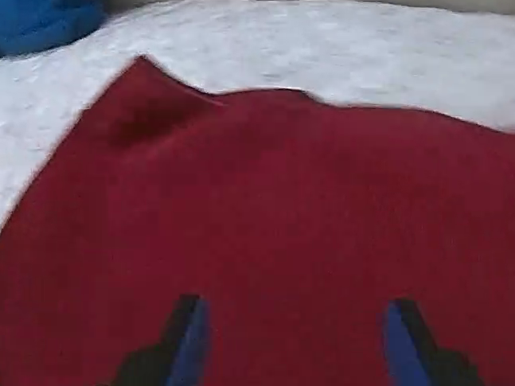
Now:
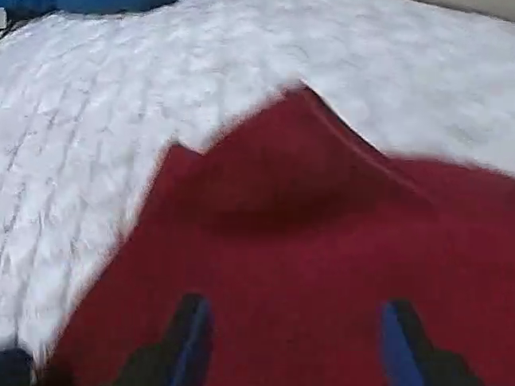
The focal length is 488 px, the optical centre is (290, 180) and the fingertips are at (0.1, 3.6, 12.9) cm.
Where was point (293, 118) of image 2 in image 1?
[133, 72]
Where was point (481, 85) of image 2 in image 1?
[289, 43]
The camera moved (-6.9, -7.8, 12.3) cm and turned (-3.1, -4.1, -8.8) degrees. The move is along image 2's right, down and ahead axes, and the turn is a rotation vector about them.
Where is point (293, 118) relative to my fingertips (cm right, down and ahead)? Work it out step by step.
Match in image 1: (133, 72)
Lens distortion: too large to triangulate
Depth ≈ 18.5 cm
Right of the camera = (x − centre x) × depth ÷ focal length = (293 − 290) × 18.5 ÷ 488 = 0.1 cm
Down from the camera = (y − centre y) × depth ÷ focal length = (118 − 180) × 18.5 ÷ 488 = -2.4 cm
Offset = (right, down, depth) − fingertips = (0.1, -2.4, 18.5) − (0.1, 3.6, 12.9) = (0.0, -6.0, 5.6) cm
Between the fingers? no
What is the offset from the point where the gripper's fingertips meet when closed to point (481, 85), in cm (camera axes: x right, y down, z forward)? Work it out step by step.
Match in image 1: (289, 43)
Lens distortion: too large to triangulate
Depth ≈ 28.0 cm
Right of the camera ≈ 11.7 cm
Down from the camera ≈ -5.9 cm
Offset = (right, down, depth) − fingertips = (11.7, -5.9, 28.0) − (0.1, 3.6, 12.9) = (11.6, -9.5, 15.1) cm
Between the fingers? no
